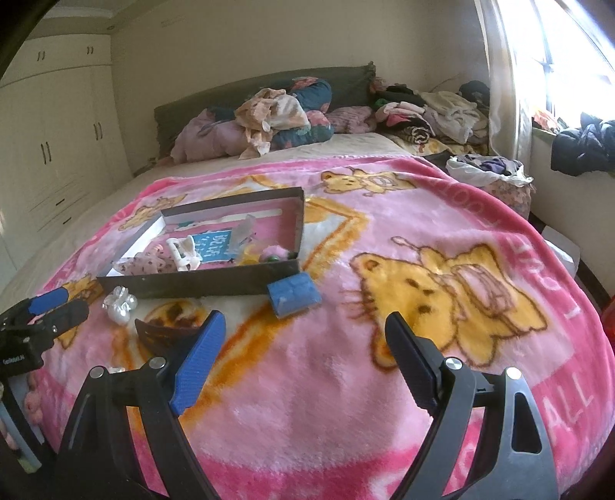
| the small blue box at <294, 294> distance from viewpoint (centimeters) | 20.6 |
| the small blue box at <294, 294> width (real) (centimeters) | 4.2 |
